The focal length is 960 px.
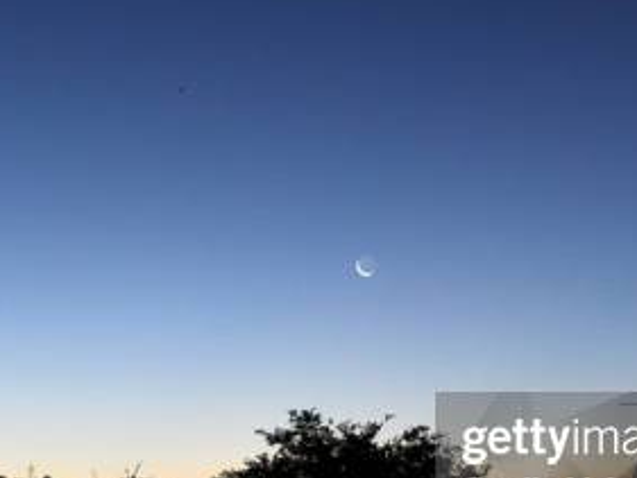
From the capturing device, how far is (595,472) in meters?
20.9

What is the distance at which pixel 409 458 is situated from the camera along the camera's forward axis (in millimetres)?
50741

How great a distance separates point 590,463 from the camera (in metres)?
22.4

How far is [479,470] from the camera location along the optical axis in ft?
181

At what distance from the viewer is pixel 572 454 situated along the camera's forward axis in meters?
24.8
